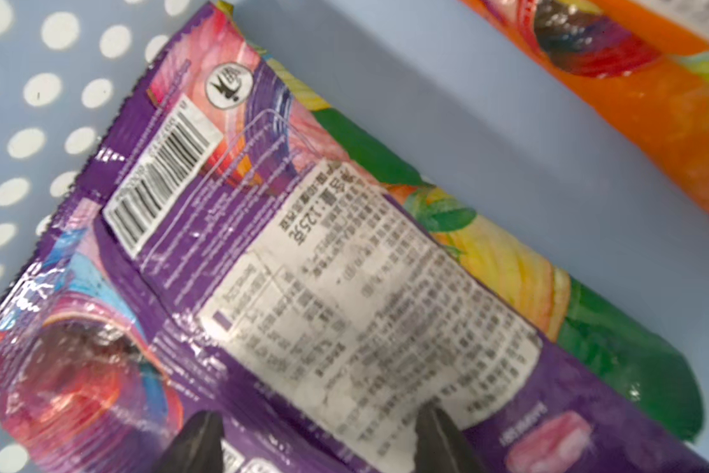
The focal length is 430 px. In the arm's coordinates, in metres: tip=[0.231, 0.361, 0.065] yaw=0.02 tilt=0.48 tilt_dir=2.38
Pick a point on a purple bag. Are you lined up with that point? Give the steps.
Purple bag: at (230, 280)
Where the gripper would land: (326, 423)
Error right in the image: about -0.023 m
Error up in the image: about 0.028 m
Image right, in the arm's axes = (cos(yaw), sin(yaw)) = (cos(0.02), sin(0.02)) = (1.000, 0.020)
Image up, in the arm's axes = (-sin(yaw), cos(yaw)) = (-0.020, 1.000)
Move = error right * image right + error up * image up = -0.023 * (1.000, 0.020) + 0.028 * (-0.020, 1.000) = (-0.024, 0.028) m
New position = tip + move = (0.231, 0.361) + (-0.024, 0.028) = (0.207, 0.389) m
Distance to move = sqrt((-0.024)^2 + 0.028^2) = 0.037 m
Lined up (within 0.02 m)? 0.037 >= 0.02, so no
